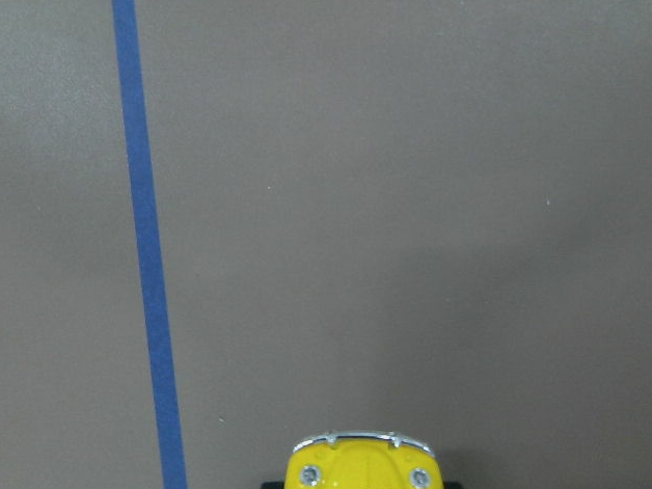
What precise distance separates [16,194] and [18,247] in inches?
0.93

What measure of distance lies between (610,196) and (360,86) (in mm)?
118

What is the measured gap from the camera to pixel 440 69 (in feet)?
0.692

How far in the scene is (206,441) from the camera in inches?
8.18

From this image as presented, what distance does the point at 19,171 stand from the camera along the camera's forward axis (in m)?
0.215

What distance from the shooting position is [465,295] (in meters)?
0.207

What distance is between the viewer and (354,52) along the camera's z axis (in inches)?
8.36

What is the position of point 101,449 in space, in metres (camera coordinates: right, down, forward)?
(-0.098, 0.089, 0.209)

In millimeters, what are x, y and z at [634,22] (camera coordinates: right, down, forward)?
(135, -97, 209)

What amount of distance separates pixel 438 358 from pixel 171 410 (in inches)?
4.62

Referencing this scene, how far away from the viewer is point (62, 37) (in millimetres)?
216

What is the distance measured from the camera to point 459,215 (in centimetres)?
20.8

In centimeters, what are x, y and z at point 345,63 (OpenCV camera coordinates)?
(0.8, -7.9, 21.2)

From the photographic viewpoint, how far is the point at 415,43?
8.34 inches

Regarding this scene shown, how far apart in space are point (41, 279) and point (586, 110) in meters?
0.250

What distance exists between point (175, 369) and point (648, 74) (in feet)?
0.794

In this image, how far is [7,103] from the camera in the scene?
0.216 m

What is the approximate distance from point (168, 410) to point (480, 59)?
8.04 inches
